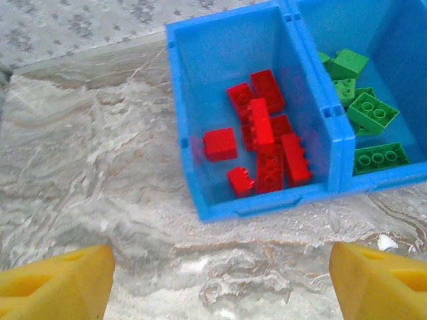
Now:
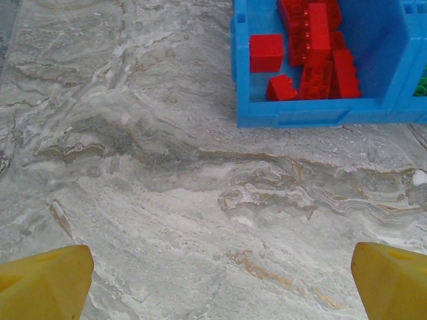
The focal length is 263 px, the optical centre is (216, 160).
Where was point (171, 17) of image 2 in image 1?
[135, 118]
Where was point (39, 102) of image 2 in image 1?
[22, 221]
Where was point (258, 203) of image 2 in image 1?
[237, 293]
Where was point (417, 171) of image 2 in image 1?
[380, 235]
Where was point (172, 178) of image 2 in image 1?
[153, 280]
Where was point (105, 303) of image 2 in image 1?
out of view
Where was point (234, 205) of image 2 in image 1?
[214, 299]
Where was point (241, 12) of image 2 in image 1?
[184, 137]
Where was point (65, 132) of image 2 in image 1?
[49, 247]
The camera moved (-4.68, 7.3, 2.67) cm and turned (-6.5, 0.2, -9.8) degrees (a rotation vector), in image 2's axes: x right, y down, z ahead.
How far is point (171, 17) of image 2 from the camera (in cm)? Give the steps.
Match in image 1: (135, 118)
Lens distortion: small
Without the rotation = (135, 118) rotated by (6.5, -0.2, 9.8) degrees = (143, 73)
Parallax in y = 73 - 17 = 56 px
Pixels from centre = 73 - 160 = -87 px
Depth = (focal length · move down - pixels from centre · move ahead) / parallax = (263 · 7.3 - (-87) · 2.67) / 56 = (1919.9 - (-232.29)) / 56 = 2152.19 / 56 = 38.4 cm
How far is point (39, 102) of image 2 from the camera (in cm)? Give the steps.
Match in image 1: (22, 221)
Lens distortion: small
Without the rotation = (22, 221) rotated by (6.5, -0.2, 9.8) degrees = (18, 157)
Parallax in y = 157 - 102 = 55 px
Pixels from centre = 157 - 160 = -3 px
Depth = (focal length · move down - pixels from centre · move ahead) / parallax = (263 · 7.3 - (-3) · 2.67) / 55 = (1919.9 - (-8.01)) / 55 = 1927.91 / 55 = 35.1 cm
